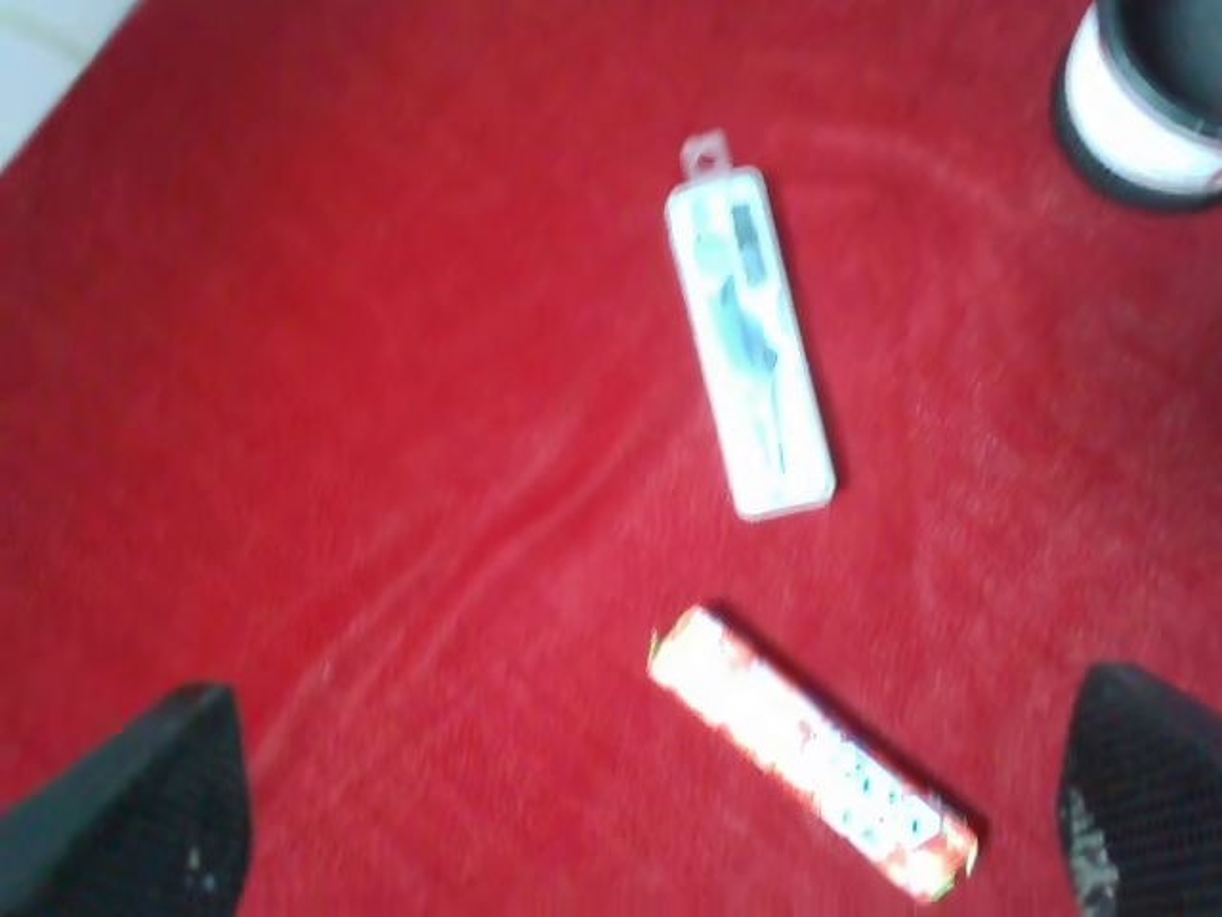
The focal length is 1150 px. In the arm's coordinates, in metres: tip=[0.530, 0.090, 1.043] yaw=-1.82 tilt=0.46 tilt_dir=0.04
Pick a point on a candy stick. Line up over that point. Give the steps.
Candy stick: pixel (812, 755)
Where the gripper would land: (746, 572)
Gap right in the image ≈ 0.023 m
Gap up in the image ≈ -0.064 m
Image right, in the arm's axes = (cos(yaw), sin(yaw)) = (cos(-1.82), sin(-1.82)) = (-0.247, -0.969)
Image up, in the arm's axes = (-sin(yaw), cos(yaw)) = (0.969, -0.247)
Move = gap right × image right + gap up × image up = 0.023 × (-0.247, -0.969) + (-0.064) × (0.969, -0.247) = (-0.068, -0.006) m
New position = tip + move = (0.530, 0.090) + (-0.068, -0.006) = (0.462, 0.084) m
Length of the move = √((-0.068)² + (-0.006)²) = 0.068 m
Lined up to begin with (within 0.02 m)? 0.068 ≥ 0.02, so no
